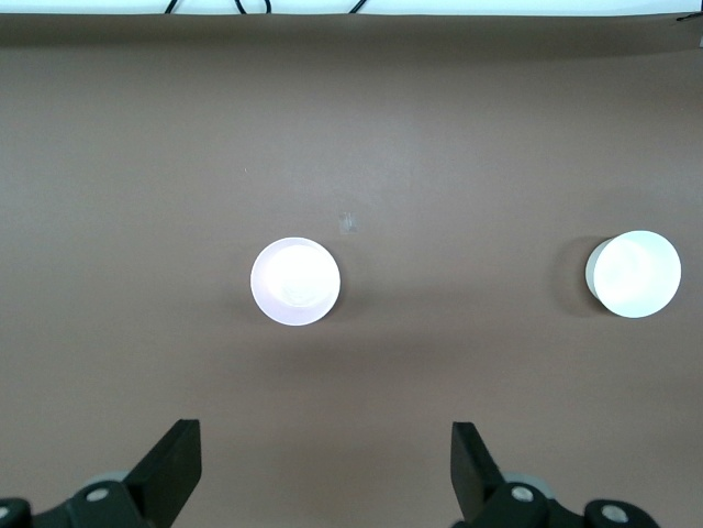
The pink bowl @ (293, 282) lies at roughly 24 in from the camera.
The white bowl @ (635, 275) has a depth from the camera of 24 in.
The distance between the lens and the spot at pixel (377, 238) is 24 in.
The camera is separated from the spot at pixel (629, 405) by 25 in.
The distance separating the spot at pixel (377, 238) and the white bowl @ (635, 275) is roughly 15 in.
